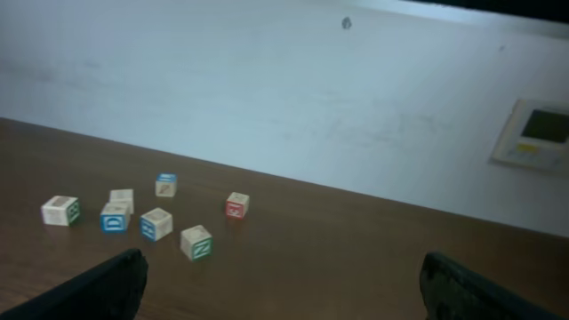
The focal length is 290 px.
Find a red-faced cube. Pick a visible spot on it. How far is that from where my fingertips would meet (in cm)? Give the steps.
Where the fingertips would meet: pixel (281, 264), depth ~ 9.5 cm
Red-faced cube: pixel (236, 206), depth ~ 47.9 cm
Forward = object depth - fingertip depth = 47.9 - 9.5 = 38.4 cm
Right of the fingertips ~ -7.4 cm
Down from the fingertips ~ 4.4 cm
Total distance = sqrt(forward**2 + right**2 + down**2) = sqrt(38.4**2 + (-7.4)**2 + 4.4**2) = 39.4 cm
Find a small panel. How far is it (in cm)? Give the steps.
Pixel: (538, 133)
Opposite edges: (528, 166), (541, 102)
Size in pixels = sqrt((541 - 528)**2 + (166 - 102)**2) = 65 px
Actual size ~ 12.6 cm
Distance = focal length * actual size / size in pixels = 290 * 12.6 / 65 = 56.2 cm
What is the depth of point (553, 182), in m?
0.576
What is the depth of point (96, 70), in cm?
63.8
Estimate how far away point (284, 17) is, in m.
0.538
